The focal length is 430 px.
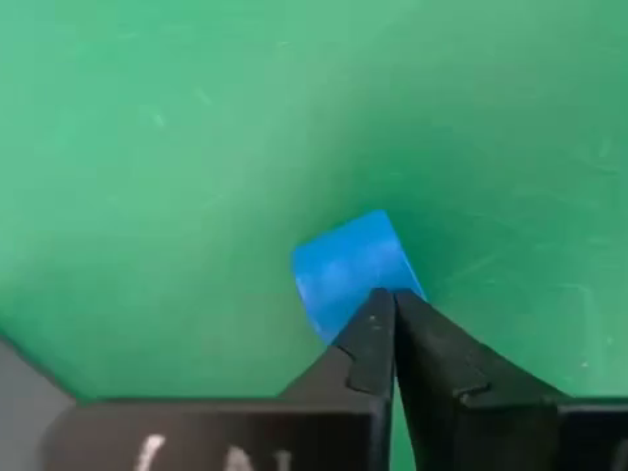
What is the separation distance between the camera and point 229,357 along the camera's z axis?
0.139 meters

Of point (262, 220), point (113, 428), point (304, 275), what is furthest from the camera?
point (262, 220)

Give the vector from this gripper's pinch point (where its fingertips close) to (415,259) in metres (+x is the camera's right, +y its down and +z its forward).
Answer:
(0.011, -0.013, 0.017)

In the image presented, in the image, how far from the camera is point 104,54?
12.5 cm

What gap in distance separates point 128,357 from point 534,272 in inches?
5.19

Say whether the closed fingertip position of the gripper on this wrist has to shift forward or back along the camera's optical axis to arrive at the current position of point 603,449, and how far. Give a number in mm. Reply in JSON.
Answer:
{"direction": "back", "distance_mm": 75}

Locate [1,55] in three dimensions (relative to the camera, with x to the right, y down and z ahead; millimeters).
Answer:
(-89, -51, 129)

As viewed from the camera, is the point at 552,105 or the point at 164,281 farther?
the point at 164,281

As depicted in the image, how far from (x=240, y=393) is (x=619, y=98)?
0.473 feet

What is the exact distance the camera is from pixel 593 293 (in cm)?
12.0

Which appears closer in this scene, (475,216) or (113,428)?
(113,428)

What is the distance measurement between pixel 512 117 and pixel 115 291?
0.429ft

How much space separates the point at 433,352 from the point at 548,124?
0.266 feet

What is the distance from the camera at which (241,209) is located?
0.129m

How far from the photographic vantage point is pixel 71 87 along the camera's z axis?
0.128 metres

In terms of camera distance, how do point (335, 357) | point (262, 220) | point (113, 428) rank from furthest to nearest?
1. point (262, 220)
2. point (335, 357)
3. point (113, 428)

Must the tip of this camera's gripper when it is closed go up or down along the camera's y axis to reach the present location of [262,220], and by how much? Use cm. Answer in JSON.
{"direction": "up", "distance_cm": 2.5}

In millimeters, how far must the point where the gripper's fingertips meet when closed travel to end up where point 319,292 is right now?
19

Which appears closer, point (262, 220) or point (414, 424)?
point (414, 424)

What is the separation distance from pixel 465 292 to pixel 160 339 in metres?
0.098

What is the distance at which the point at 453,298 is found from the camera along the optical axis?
0.126 meters

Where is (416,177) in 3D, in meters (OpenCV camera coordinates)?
(0.030, -0.017, 0.121)

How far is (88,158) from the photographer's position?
0.132 meters

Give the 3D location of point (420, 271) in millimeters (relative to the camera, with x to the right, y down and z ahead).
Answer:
(32, 11, 126)

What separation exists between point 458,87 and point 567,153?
36 mm

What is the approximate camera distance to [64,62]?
0.127 metres

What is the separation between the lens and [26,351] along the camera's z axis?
0.486 ft
